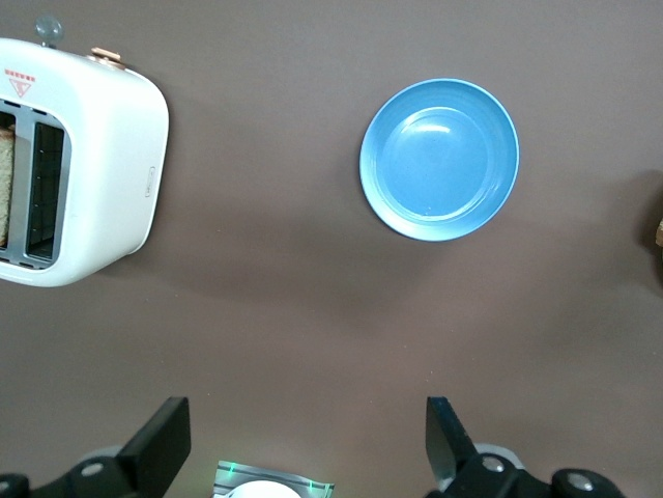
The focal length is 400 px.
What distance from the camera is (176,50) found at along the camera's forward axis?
0.483 m

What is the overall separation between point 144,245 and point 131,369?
201 mm

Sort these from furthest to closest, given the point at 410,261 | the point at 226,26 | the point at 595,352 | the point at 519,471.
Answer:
the point at 595,352 → the point at 410,261 → the point at 226,26 → the point at 519,471

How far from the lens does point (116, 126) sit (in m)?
0.379

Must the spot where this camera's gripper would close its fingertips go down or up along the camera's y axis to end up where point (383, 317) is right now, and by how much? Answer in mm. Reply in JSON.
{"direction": "down", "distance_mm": 32}

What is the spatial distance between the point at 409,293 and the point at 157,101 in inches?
16.00

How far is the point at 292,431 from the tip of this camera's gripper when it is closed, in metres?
0.527

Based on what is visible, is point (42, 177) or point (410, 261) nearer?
point (42, 177)

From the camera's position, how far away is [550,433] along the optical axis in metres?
0.645

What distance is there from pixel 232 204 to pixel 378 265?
0.706 ft

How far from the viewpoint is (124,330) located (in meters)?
0.586

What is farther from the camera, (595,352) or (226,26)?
(595,352)

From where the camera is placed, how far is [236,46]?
482 millimetres

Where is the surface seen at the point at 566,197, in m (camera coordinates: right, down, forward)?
(0.312, -0.075, 0.539)

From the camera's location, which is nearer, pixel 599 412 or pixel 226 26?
pixel 226 26

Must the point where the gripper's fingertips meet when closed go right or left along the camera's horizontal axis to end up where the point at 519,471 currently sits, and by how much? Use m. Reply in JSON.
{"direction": "right", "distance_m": 0.058}

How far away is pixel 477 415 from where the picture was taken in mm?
634

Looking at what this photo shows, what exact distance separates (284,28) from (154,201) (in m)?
0.268

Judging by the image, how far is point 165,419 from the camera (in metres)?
0.131

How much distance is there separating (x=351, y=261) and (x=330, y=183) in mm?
113

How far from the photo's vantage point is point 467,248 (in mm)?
557

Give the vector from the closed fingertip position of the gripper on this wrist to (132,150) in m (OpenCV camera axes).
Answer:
(-0.203, -0.170, 0.255)

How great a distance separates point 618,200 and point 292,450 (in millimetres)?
610

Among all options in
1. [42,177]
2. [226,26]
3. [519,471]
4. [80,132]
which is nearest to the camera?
[519,471]

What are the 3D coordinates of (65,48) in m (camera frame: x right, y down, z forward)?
(-0.325, -0.247, 0.480)

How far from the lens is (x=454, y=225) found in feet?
1.743

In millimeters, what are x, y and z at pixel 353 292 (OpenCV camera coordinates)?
(26, 55, 573)
